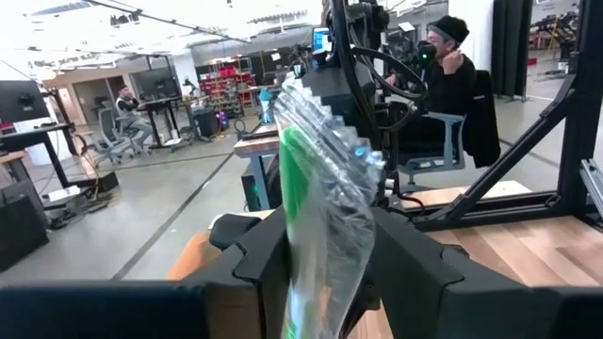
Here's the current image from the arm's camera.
Question: Which of the spot at pixel (x=102, y=17) or the spot at pixel (x=190, y=230) is the shorter distance from the camera?
Answer: spot at pixel (x=190, y=230)

Question: is the spot at pixel (x=57, y=179) nearer to camera compared to the spot at pixel (x=288, y=192)
Answer: No.

Question: Estimate depth: the spot at pixel (x=246, y=124). In m, please. Roughly is fine. Digits only.
Answer: 5.6

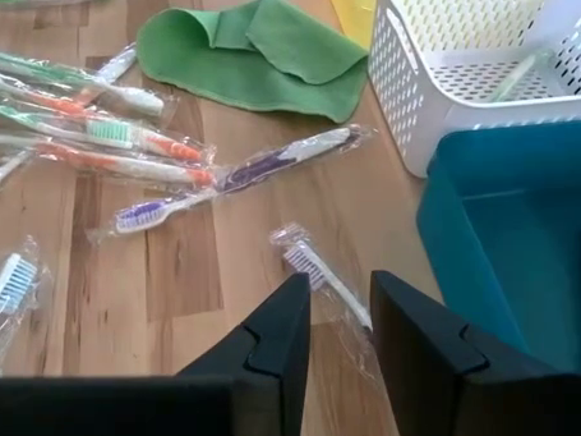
Question: is the spot at pixel (x=469, y=95) nearer to camera compared to the spot at pixel (x=0, y=102)
Answer: No.

Question: Estimate depth: the spot at pixel (x=125, y=93). In m, please. Roughly is fine. Digits only.
Answer: 0.3

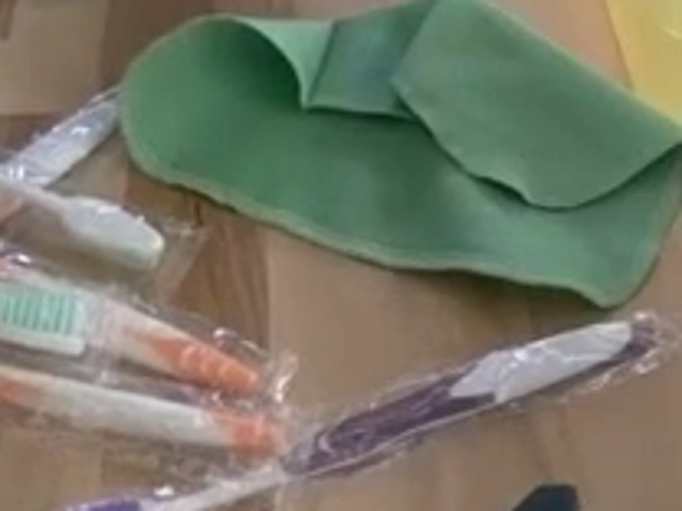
Question: Estimate depth: the spot at pixel (x=359, y=312). In m, please. Roughly is fine. Digits only.
Answer: 0.3

